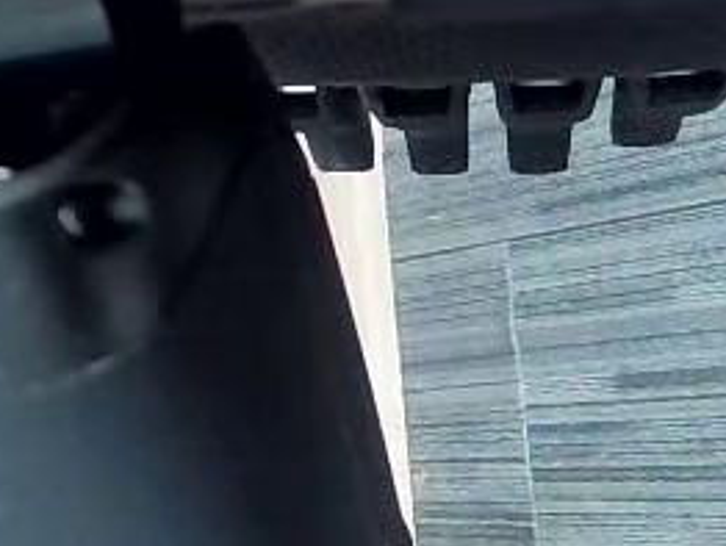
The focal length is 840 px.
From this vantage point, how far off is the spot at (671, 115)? ~11.0 centimetres.
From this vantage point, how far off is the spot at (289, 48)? ~7.4 centimetres.
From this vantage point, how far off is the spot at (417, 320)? ~73.3 centimetres.
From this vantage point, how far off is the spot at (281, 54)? ~7.5 centimetres.
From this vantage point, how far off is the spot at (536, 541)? ~65.8 centimetres.
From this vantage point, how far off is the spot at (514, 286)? ~67.8 centimetres.
